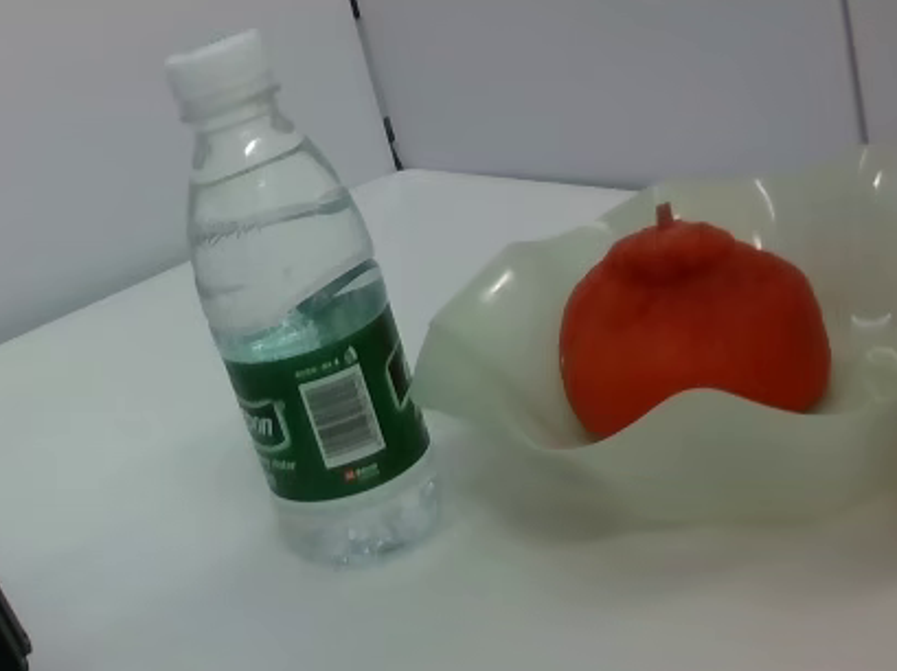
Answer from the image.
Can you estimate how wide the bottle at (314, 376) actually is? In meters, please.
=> 0.058 meters
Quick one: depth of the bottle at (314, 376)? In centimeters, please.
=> The depth is 42.4 centimeters.
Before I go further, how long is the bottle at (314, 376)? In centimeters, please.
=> Around 17.5 centimeters, longest side.
